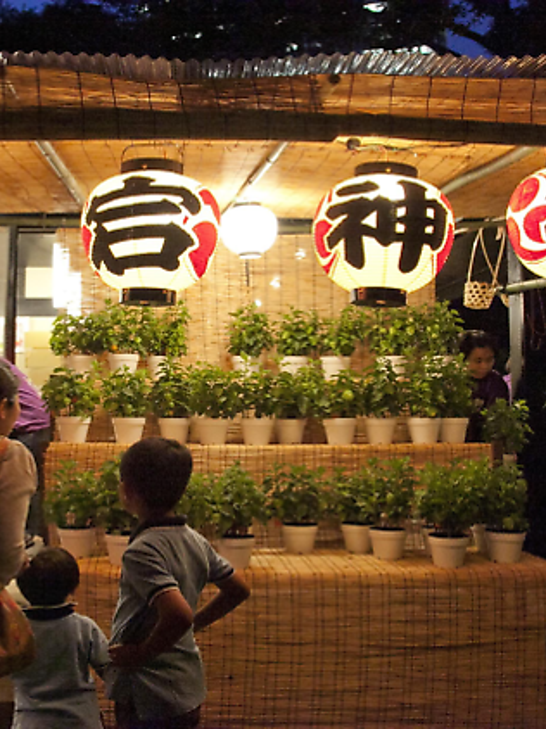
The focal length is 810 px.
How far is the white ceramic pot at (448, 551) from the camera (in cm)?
536.3
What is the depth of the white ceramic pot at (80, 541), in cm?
549.6
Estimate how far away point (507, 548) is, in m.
5.50
